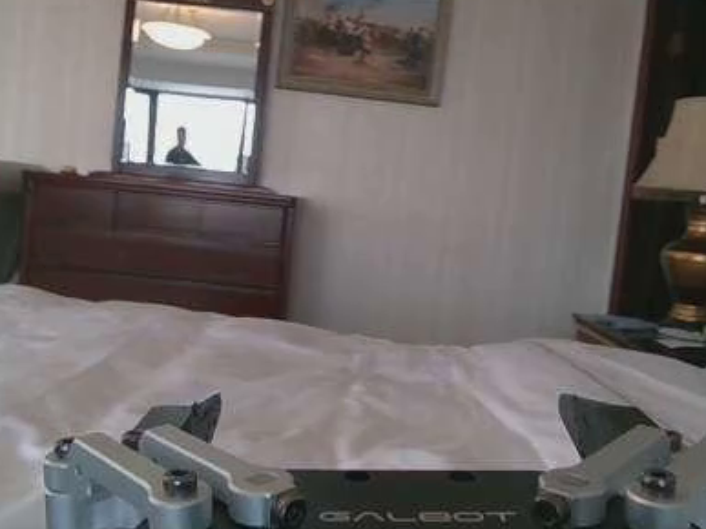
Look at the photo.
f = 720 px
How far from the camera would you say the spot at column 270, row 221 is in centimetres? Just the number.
305

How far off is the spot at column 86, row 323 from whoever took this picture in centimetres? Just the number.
131

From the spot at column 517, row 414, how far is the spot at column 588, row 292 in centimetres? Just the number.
274

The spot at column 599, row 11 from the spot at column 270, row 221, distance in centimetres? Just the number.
192

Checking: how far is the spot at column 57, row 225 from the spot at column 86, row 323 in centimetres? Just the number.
192

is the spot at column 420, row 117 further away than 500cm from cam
no

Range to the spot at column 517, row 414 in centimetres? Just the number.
100

